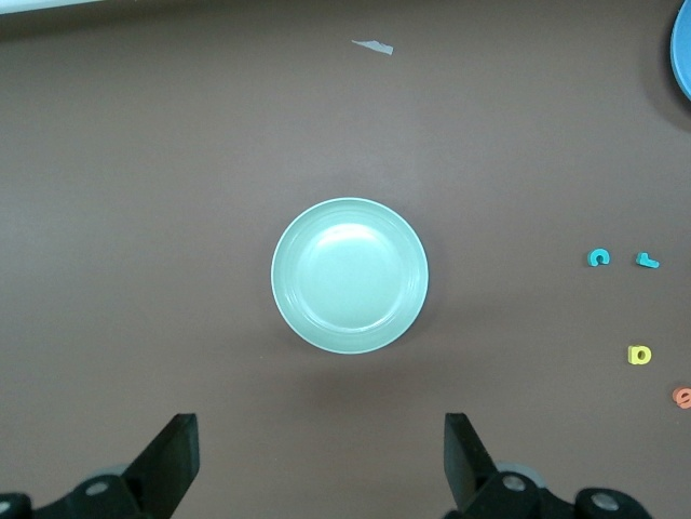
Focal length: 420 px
> How far does the hand have to reach forward to get level with the green plate at (349, 275)? Measure in inches.
15.1 inches
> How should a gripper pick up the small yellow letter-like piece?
Pinch it gently by its sides, since it is small and lies low on the surface.
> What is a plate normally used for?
It is used for holding and serving food.
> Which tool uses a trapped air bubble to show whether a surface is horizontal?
A spirit level
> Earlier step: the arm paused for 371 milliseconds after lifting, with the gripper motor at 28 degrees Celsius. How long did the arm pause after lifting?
371 milliseconds
> How far left/right must the TCP travel to sit in line with the green plate at (349, 275)? Measure in inches.
Right by 0.4 inches
> In image space from the wrist cam, does the gripper go up or down toward the green plate at (349, 275)?
Up
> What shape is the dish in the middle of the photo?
Round
